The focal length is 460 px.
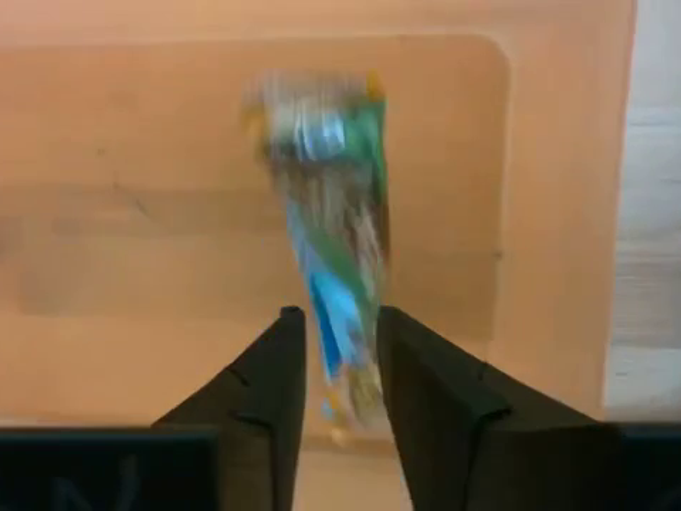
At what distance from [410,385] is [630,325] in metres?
0.13

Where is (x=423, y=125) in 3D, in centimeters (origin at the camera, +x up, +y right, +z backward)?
(4.8, 3.0, -17.3)

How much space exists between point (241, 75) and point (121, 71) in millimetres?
51

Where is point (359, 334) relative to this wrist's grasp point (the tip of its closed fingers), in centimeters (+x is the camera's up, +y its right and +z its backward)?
(-0.7, 0.3, -3.5)

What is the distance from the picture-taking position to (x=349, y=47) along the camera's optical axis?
17.2cm

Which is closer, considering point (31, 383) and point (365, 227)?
point (365, 227)

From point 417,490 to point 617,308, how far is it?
0.13 meters

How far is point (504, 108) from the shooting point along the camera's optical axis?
0.17 metres

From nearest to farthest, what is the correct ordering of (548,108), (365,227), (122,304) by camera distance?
(365,227) → (548,108) → (122,304)

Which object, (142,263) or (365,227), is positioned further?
(142,263)

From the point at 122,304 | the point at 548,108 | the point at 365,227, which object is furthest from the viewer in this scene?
the point at 122,304

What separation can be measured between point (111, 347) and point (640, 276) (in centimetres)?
20.8

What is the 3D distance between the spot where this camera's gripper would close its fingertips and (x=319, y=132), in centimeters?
6.2

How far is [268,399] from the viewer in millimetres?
64

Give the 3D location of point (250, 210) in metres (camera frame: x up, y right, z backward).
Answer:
(0.018, -0.036, -0.181)

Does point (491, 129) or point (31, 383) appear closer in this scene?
point (491, 129)

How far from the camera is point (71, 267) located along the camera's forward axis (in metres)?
0.19

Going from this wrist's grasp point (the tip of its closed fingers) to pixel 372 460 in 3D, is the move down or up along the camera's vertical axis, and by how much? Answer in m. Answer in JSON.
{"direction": "down", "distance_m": 0.064}

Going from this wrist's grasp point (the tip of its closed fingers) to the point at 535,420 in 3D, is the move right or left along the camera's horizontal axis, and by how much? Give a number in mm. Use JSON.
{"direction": "right", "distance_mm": 23}

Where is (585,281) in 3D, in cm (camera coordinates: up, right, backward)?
(-0.9, 8.7, -17.1)

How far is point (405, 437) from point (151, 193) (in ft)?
0.47

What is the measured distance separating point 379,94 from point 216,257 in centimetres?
9.0

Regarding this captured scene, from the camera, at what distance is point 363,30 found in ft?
0.56

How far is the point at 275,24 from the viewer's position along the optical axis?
6.73 inches

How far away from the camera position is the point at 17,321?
0.634ft

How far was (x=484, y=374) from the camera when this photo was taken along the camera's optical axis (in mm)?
75

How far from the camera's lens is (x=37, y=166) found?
18.6 centimetres
